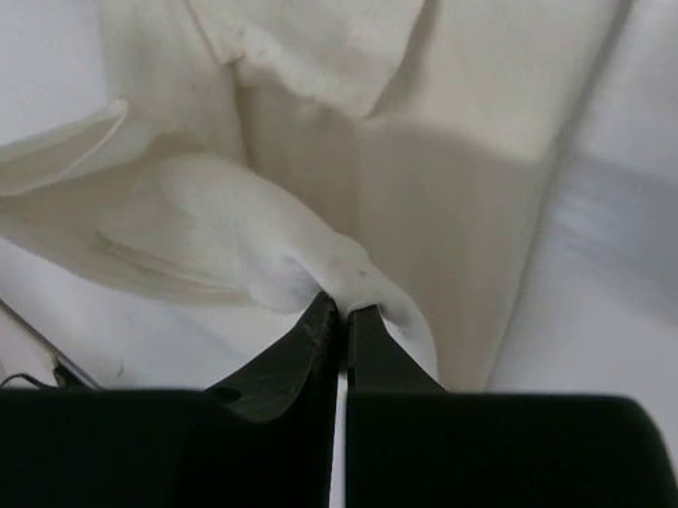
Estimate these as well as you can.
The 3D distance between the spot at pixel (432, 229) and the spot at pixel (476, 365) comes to 2.7 inches.
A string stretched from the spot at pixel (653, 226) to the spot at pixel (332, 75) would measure 5.2 inches.
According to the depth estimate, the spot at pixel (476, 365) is 9.7 inches from the camera.
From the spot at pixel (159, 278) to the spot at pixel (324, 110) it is 3.8 inches.
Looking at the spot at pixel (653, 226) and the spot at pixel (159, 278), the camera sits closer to the spot at pixel (653, 226).
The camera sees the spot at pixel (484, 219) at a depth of 8.2 inches.
